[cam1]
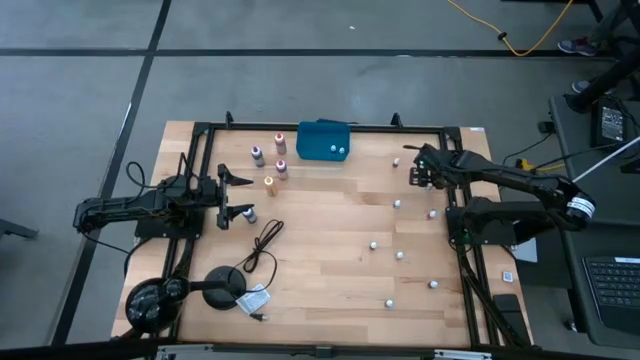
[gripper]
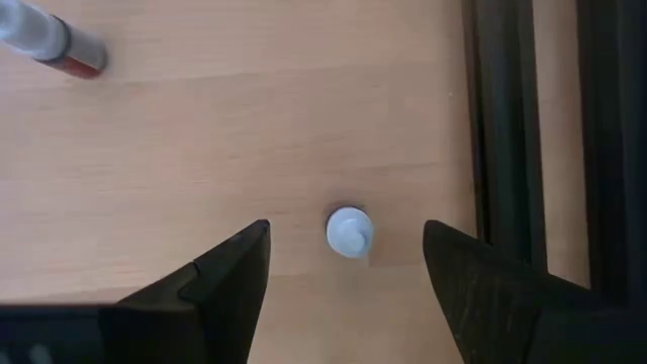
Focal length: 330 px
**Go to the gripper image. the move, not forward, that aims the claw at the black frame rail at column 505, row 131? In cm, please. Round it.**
7 to the right, then 3 up

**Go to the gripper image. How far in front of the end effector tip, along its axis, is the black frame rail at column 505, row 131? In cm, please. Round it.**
4

